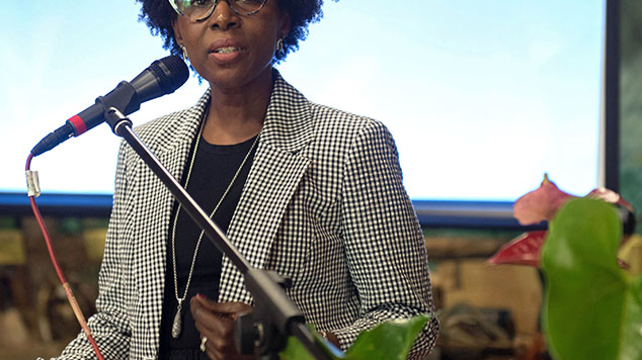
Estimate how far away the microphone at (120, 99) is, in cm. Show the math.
Opposite edges: (31, 149), (189, 70)
Actual span across the view ≈ 20.5 cm
Span in the image = √((189 − 31)² + (149 − 70)²) = 177 px
Focal length ≈ 2280 px
Depth = focal length × actual span ÷ span in the image = 2280 × 20.5 ÷ 177 = 264.1 cm
